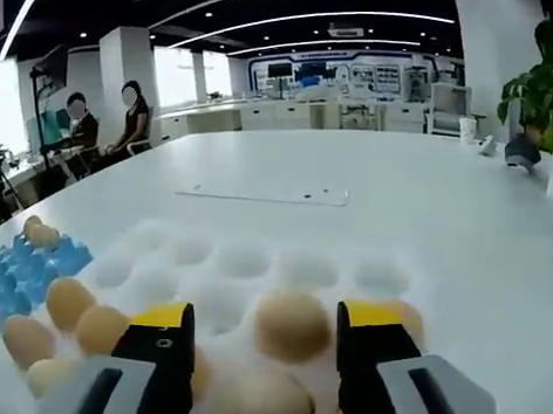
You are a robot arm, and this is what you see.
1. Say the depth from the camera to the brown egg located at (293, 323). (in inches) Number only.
4.7
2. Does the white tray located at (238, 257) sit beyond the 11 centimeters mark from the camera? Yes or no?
Yes
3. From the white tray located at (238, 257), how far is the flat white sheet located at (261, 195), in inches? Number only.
7.8
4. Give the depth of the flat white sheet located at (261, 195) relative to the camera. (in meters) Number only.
0.392
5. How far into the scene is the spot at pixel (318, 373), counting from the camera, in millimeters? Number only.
104
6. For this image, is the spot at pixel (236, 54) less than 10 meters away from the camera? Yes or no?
Yes
